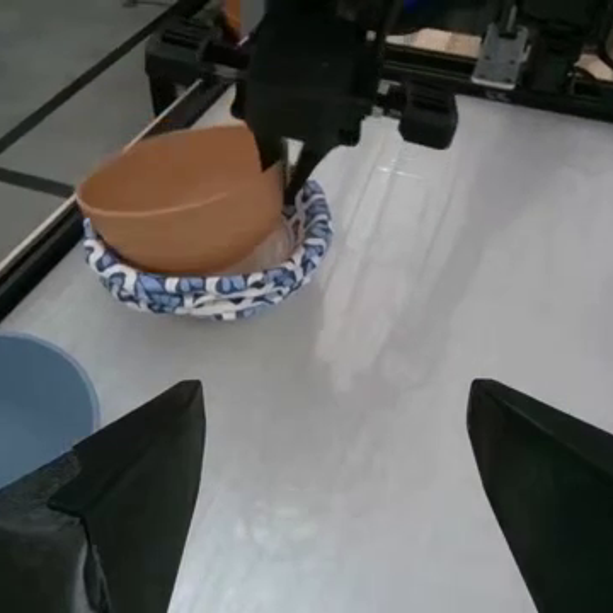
<question>My fingers vs the patterned bowl located at (225,297): how far apart, left to right?
1) left 2.0 inches 2) right 2.0 inches</question>
<answer>1</answer>
<question>How deep is the patterned bowl located at (225,297) relative to the fingertips, in the gripper's pointing direction?
1) 10.0 inches 2) 17.5 inches</question>
<answer>1</answer>
